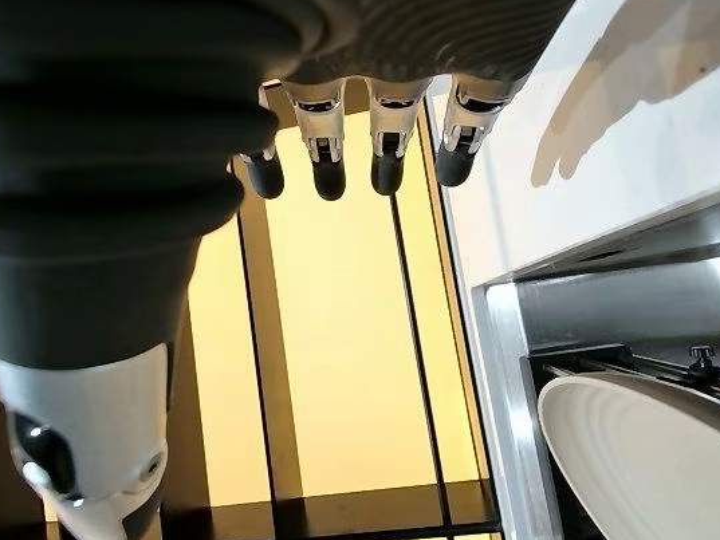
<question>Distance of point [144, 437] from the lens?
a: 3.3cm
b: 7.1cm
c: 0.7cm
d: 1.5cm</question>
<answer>b</answer>
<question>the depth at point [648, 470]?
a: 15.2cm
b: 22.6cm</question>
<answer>b</answer>
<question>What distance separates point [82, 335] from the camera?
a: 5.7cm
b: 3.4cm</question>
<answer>a</answer>
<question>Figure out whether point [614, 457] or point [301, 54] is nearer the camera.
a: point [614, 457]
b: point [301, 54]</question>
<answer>b</answer>
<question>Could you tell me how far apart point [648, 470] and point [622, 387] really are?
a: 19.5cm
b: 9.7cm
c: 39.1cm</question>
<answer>b</answer>
